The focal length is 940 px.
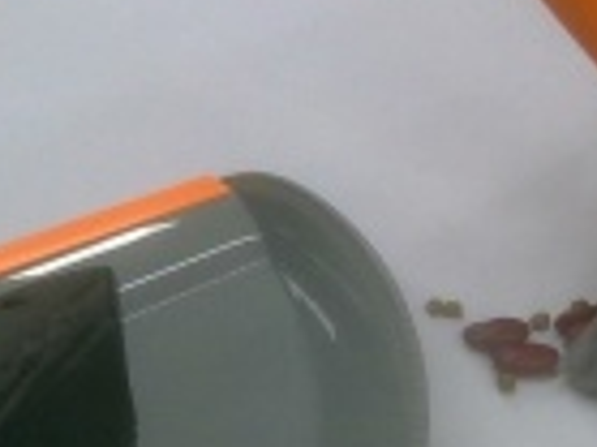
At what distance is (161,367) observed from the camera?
0.22 meters

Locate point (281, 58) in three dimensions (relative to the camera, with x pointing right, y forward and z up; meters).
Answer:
(-0.005, 0.329, 0.057)

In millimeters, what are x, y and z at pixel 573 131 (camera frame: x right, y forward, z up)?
(90, 295, 30)

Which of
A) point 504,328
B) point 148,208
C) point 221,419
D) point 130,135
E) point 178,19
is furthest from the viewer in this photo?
point 178,19

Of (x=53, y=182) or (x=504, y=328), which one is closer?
(x=504, y=328)

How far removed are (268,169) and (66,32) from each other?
10.6 cm

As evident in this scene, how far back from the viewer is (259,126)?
0.973 ft

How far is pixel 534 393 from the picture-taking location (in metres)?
0.21

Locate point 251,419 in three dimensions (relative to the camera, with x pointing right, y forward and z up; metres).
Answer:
(-0.010, 0.207, -0.043)

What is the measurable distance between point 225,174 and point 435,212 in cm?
6.2

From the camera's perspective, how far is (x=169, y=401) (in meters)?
0.21

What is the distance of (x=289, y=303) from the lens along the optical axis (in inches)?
9.18

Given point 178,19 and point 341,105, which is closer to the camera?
point 341,105

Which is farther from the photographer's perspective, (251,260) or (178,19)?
(178,19)

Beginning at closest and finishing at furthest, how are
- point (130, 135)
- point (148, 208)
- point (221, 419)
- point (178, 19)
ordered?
point (221, 419), point (148, 208), point (130, 135), point (178, 19)

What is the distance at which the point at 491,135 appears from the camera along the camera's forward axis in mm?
294

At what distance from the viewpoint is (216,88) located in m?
0.31

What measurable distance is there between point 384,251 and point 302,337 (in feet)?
0.13

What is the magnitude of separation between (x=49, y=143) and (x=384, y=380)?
142 millimetres

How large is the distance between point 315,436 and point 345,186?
90 mm

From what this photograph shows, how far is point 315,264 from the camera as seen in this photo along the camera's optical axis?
0.754ft

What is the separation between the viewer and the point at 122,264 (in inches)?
9.45
